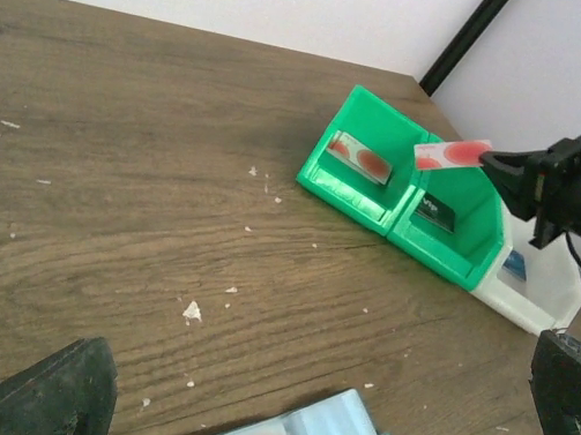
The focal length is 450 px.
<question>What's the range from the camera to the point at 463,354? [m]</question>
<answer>0.480m</answer>
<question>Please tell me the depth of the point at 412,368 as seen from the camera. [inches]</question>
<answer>17.2in</answer>
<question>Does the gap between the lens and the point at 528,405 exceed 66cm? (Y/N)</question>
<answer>N</answer>
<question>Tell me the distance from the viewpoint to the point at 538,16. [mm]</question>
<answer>769mm</answer>
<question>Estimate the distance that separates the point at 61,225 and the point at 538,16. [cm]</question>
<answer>83.2cm</answer>
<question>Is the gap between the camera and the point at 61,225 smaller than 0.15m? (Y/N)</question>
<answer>N</answer>
